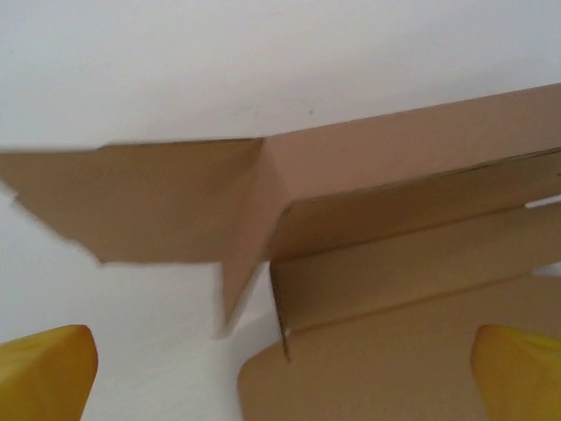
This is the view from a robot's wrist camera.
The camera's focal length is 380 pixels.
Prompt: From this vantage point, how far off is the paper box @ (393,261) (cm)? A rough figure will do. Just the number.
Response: 23

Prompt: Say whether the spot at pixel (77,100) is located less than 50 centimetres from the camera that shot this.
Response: yes

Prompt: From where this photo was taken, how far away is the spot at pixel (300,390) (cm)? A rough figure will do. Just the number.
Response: 21

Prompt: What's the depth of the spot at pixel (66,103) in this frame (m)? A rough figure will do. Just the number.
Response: 0.28

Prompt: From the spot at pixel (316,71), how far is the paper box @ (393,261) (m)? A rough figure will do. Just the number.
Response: 0.15

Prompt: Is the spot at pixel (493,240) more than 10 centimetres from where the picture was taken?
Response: yes

